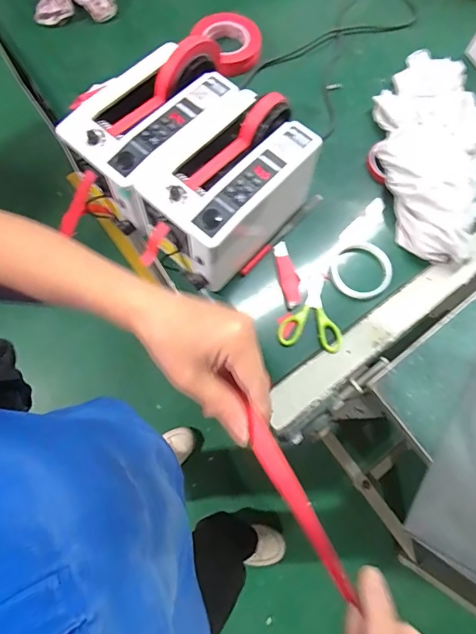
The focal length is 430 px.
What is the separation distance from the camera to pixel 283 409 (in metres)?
0.560

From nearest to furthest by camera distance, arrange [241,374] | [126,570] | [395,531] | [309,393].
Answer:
[241,374]
[126,570]
[309,393]
[395,531]

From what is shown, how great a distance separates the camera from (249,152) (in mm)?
509

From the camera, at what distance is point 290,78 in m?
0.697

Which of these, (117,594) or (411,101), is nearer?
(117,594)

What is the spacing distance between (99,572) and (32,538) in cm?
6.0

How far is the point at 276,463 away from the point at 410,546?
3.276 ft

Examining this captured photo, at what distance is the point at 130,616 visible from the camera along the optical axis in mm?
303

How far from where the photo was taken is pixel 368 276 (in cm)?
61.3

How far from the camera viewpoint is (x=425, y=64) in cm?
71.0

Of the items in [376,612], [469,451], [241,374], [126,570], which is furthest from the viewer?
[469,451]

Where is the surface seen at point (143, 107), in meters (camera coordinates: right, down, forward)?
(-0.124, -0.277, 0.528)

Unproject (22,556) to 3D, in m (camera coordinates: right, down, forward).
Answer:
(-0.105, 0.115, 0.232)

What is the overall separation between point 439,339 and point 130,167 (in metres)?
0.473

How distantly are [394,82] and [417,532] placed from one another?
0.680 meters

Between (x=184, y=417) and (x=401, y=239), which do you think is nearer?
(x=401, y=239)

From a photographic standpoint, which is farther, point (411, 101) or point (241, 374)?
point (411, 101)

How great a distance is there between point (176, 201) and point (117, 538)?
13.13 inches

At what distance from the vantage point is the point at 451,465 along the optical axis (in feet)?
1.685

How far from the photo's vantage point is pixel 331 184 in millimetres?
657

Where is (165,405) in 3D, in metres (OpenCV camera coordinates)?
(-0.213, 0.249, 1.313)

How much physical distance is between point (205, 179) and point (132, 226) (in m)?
0.140

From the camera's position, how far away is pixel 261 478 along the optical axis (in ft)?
3.988
